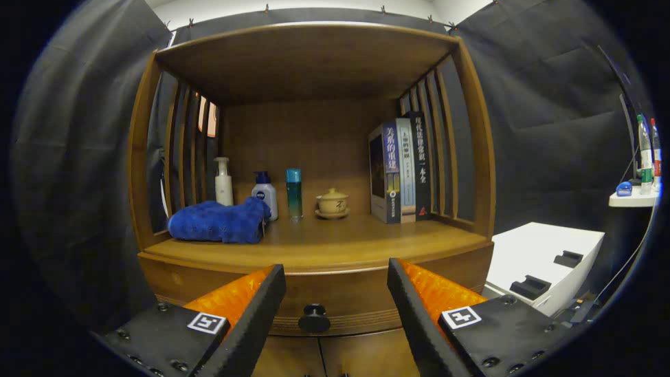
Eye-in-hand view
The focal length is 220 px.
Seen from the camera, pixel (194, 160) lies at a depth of 44.7 centimetres.
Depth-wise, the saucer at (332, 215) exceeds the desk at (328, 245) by 20.0 centimetres.
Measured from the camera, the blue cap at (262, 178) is 54.6 centimetres away.
